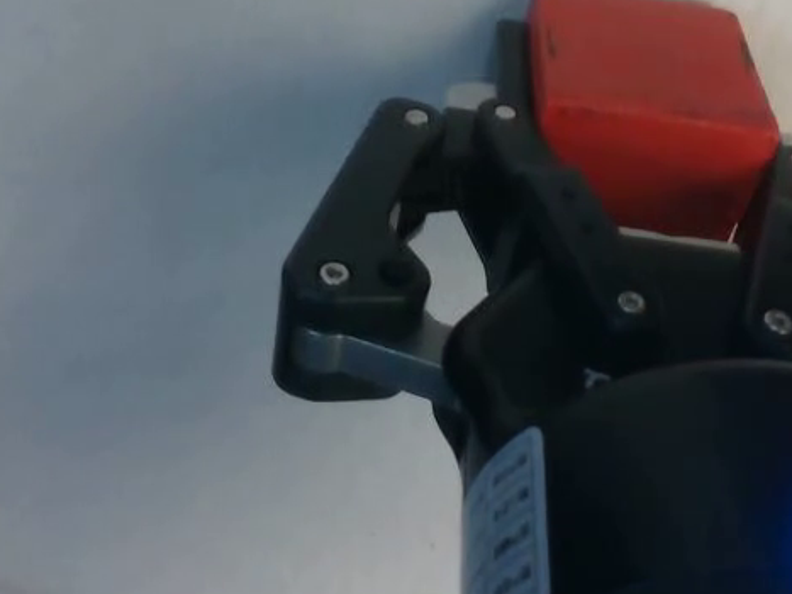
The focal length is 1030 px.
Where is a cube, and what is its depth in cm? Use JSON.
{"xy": [646, 102], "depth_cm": 21.4}
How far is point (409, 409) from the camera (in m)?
0.364
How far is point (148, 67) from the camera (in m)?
0.266
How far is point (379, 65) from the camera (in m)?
0.267
